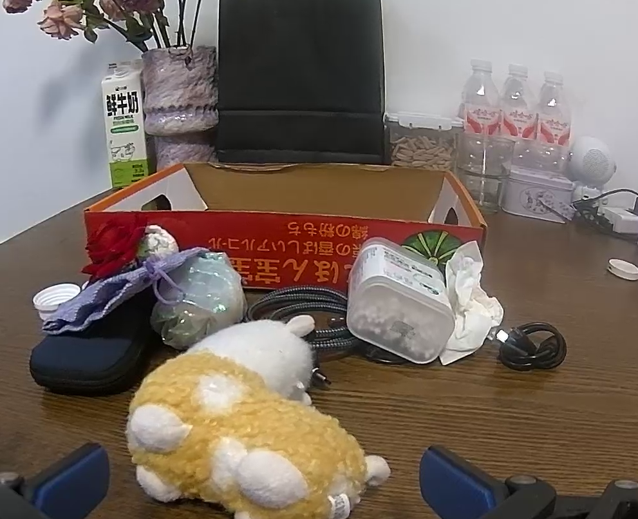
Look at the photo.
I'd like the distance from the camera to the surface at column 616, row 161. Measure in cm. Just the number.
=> 72.2
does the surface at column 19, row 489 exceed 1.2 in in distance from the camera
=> yes
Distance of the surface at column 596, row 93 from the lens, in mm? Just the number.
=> 693
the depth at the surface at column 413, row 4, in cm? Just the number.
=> 71.1
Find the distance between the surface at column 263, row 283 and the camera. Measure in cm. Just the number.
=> 37.8
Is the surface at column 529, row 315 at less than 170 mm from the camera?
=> no
